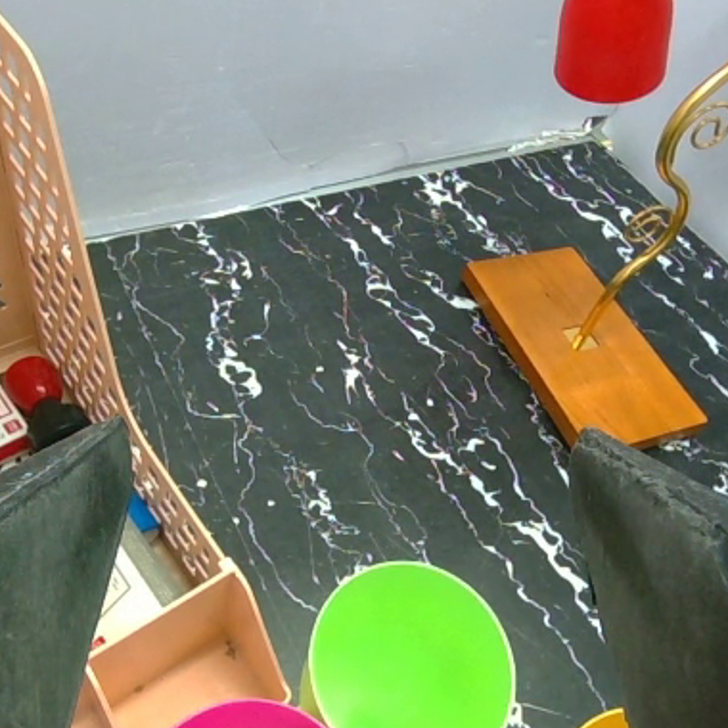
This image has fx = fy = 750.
**How big is the sideways gap from the hand to the green cup at pixel <410, 663>, and which way (cm)?**
2.5 to the right

**The green cup at pixel <410, 663> — how far ahead of the fingertips along the approach axis (cm)?**
2.2

